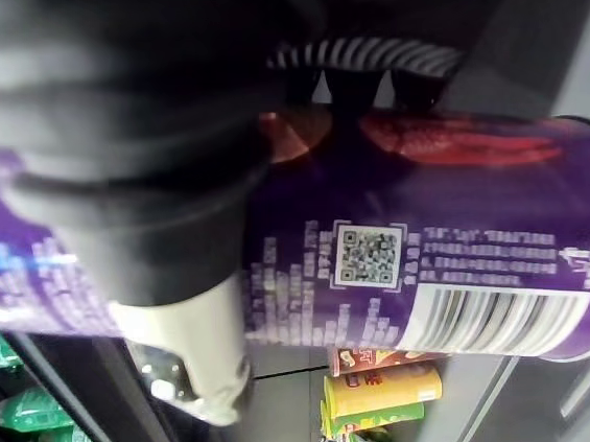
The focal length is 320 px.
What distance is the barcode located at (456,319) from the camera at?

8.1 cm

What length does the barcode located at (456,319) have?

4.3 cm

